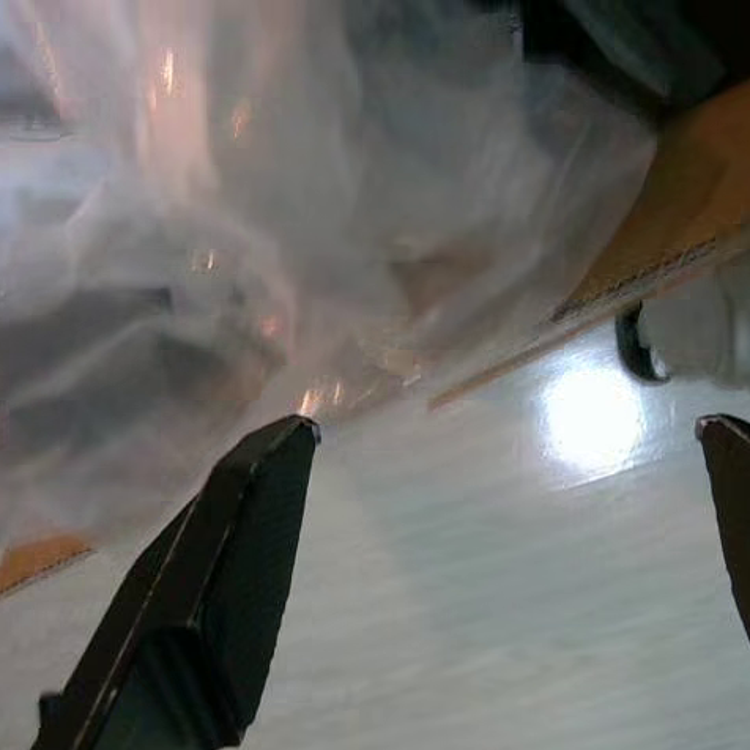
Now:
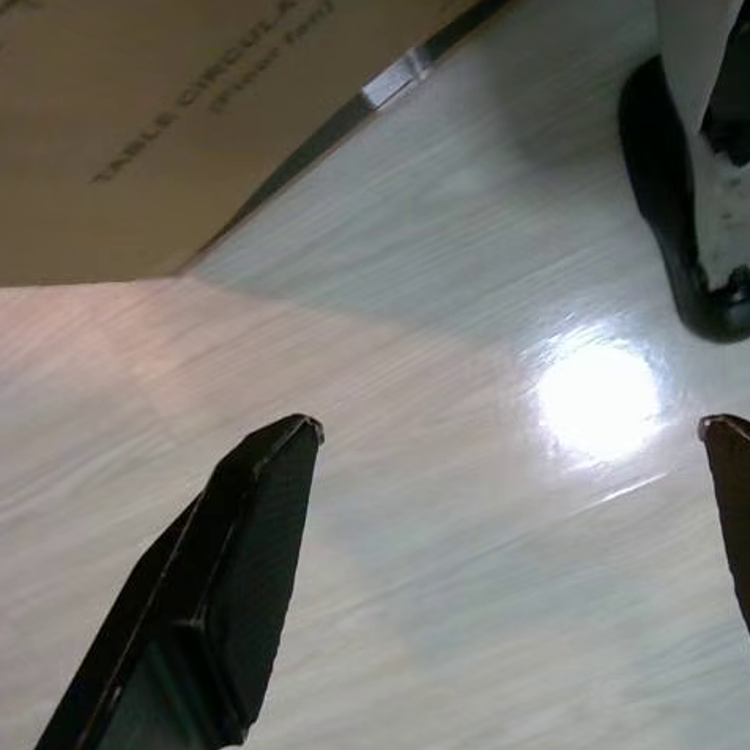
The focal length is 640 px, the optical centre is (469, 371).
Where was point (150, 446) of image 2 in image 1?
hidden
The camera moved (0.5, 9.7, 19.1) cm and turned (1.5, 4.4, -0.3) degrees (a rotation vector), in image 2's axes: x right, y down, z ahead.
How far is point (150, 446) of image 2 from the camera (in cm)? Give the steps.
Match in image 1: hidden, so can't triangulate
Depth by eye ≈ 51.6 cm
